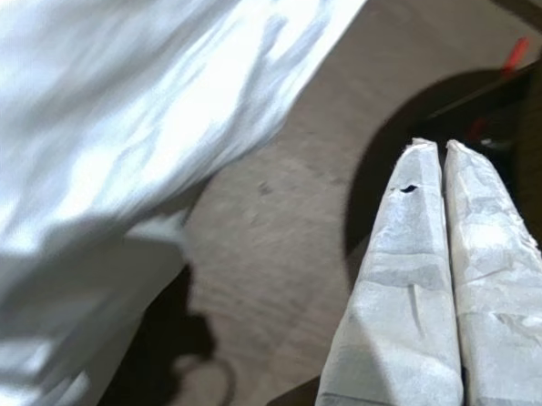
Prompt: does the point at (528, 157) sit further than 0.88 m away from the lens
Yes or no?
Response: No

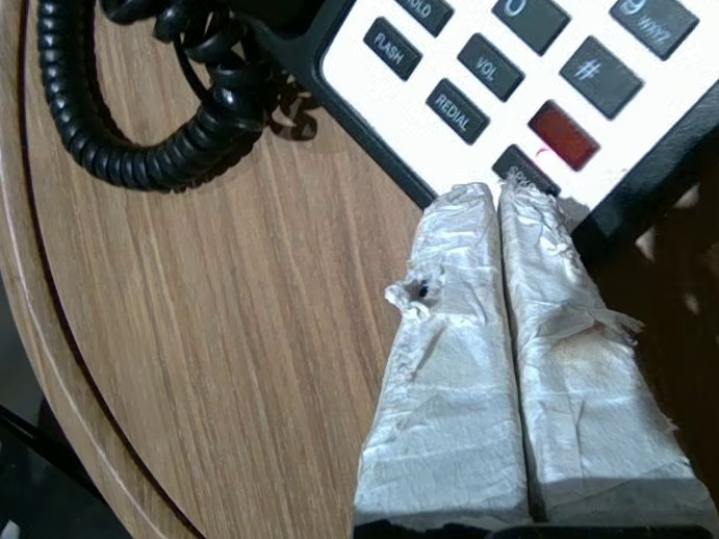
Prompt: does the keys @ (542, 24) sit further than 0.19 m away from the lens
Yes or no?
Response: No

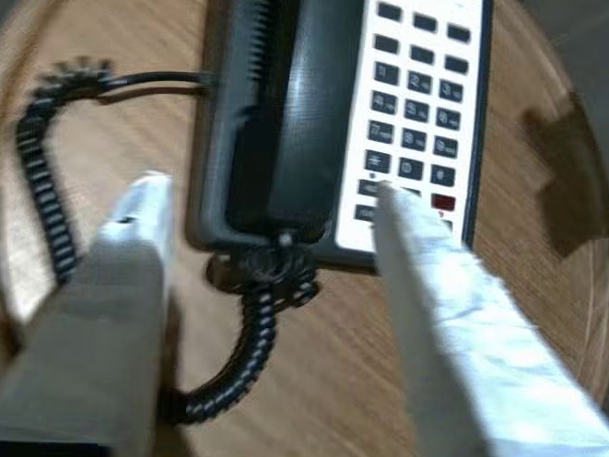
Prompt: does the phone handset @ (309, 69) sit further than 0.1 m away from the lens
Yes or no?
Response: Yes

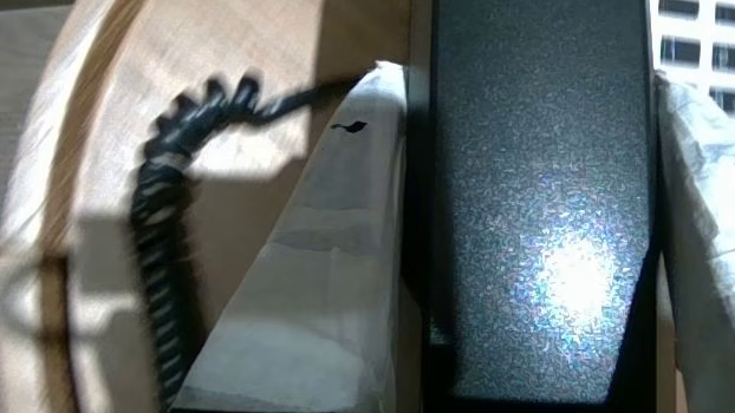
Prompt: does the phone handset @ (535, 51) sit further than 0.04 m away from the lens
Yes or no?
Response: Yes

